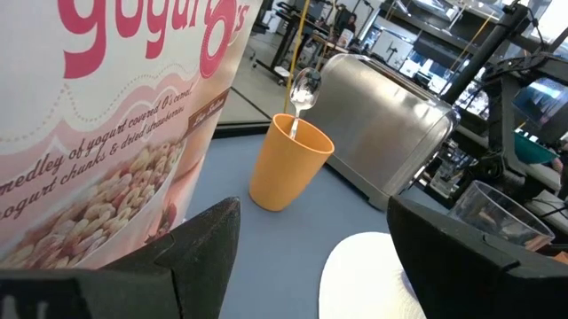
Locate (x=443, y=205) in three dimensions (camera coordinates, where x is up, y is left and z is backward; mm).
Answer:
(-102, -373, -680)

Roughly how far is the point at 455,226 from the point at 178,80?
122 millimetres

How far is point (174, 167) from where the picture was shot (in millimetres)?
180

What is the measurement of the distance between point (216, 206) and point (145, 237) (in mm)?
117

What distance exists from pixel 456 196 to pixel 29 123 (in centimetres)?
77.2

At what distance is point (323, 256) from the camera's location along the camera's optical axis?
1.110ft

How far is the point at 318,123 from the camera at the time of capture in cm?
53.9

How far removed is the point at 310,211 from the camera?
40.4cm

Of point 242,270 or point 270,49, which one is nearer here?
point 242,270

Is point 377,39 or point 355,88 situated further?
point 377,39

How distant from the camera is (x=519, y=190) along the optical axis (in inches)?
24.96

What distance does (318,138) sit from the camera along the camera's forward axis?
369 mm

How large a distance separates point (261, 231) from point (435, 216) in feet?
0.847

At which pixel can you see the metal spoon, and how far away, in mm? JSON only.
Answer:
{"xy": [302, 87], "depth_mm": 358}

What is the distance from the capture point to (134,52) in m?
0.091

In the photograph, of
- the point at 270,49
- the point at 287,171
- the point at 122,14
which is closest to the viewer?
the point at 122,14

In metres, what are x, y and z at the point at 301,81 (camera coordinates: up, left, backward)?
(0.101, -0.018, -0.360)

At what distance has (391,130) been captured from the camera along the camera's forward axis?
0.473m
